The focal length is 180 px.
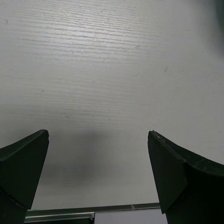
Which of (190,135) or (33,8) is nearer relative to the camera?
(33,8)

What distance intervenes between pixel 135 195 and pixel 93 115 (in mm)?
141

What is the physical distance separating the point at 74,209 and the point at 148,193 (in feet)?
0.37

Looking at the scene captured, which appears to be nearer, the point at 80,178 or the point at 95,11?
the point at 95,11

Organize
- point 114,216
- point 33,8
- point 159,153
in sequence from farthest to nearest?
point 114,216
point 33,8
point 159,153

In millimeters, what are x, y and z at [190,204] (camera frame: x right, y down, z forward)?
(32, 38, 76)

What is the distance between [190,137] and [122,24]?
185 mm

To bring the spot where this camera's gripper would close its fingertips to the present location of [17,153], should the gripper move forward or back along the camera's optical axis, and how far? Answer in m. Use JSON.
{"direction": "back", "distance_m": 0.053}

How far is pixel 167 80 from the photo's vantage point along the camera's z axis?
24.9cm

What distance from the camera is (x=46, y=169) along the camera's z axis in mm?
235

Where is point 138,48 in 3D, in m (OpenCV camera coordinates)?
(0.032, -0.079, 0.231)

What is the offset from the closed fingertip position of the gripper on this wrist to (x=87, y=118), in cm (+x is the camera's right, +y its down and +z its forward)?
(-1.9, -1.0, 8.5)

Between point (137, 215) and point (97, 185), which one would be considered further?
point (137, 215)

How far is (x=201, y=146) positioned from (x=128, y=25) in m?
0.21

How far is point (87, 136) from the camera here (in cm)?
23.9

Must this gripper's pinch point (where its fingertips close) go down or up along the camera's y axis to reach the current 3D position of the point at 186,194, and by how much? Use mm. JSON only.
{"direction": "down", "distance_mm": 17}

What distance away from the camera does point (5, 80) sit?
0.665ft

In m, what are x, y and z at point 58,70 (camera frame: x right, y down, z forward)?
(-0.063, -0.049, 0.214)

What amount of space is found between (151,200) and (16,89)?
9.85 inches

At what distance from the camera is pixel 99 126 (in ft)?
0.79

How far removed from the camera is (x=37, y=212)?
0.24 meters

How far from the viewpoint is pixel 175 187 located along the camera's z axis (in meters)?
0.09

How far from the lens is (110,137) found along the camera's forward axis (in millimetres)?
246

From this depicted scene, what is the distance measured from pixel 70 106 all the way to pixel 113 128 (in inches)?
2.53

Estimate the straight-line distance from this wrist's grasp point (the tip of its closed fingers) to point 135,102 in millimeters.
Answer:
110

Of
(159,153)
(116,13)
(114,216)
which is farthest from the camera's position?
(114,216)

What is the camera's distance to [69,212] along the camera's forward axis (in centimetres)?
25.6
